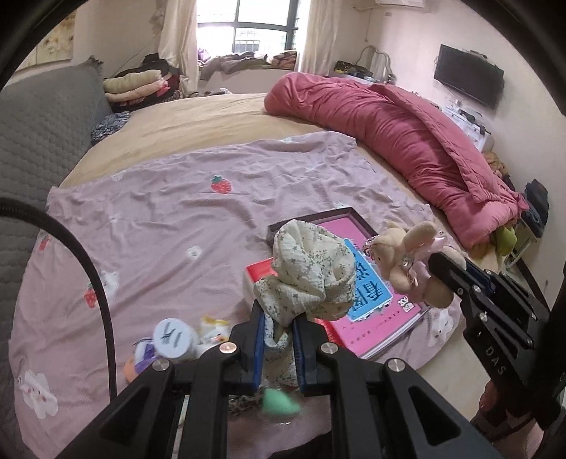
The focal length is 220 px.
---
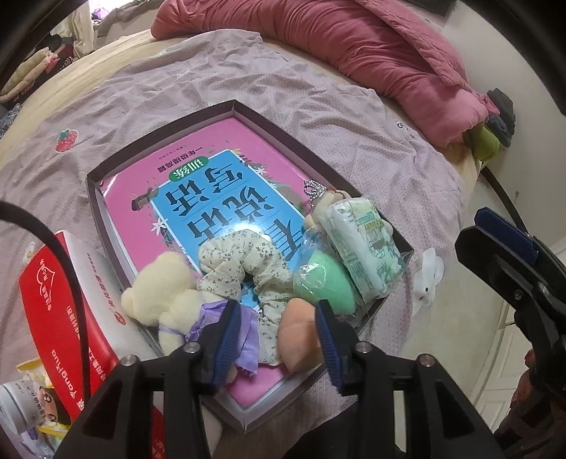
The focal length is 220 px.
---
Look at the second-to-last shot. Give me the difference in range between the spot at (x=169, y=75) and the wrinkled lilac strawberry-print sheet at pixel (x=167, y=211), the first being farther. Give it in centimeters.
It's 120.0 cm deeper.
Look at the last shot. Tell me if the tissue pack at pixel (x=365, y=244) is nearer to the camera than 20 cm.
yes
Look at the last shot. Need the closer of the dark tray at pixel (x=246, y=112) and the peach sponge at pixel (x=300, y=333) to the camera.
The peach sponge is closest.
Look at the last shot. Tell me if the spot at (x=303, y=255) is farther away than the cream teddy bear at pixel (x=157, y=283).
yes
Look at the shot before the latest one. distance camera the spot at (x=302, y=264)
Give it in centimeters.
Maybe 11.3 cm.
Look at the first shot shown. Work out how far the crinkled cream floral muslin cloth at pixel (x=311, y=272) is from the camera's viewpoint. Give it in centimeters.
11.2 cm from the camera.
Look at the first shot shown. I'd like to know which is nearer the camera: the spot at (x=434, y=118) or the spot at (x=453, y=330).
The spot at (x=453, y=330) is nearer.
